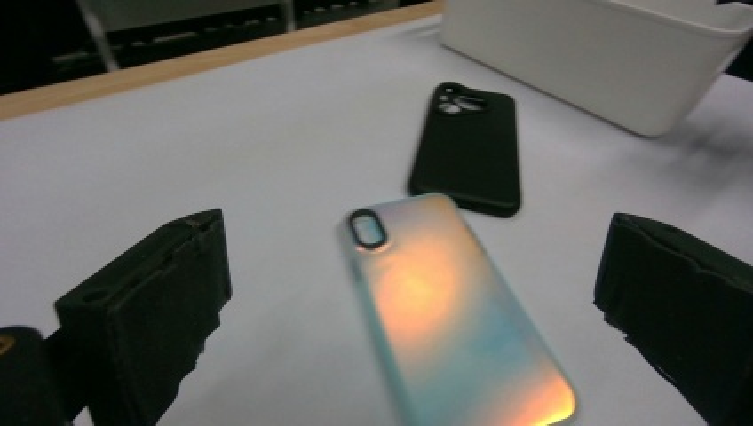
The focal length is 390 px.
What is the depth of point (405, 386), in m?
0.175
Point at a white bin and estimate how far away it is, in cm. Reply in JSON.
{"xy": [602, 61], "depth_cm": 33.0}
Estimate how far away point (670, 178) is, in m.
0.299
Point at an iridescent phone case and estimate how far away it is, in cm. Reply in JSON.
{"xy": [453, 311], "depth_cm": 20.4}
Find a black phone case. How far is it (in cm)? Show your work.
Position in the image: (466, 151)
Endpoints: (421, 136), (518, 160)
Apparent size = √((518 - 421)² + (160 - 136)²) = 100 px
Real size ≈ 7.5 cm
Depth = focal length · real size / apparent size = 390 · 7.5 / 100 = 29.2 cm
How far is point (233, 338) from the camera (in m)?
0.187
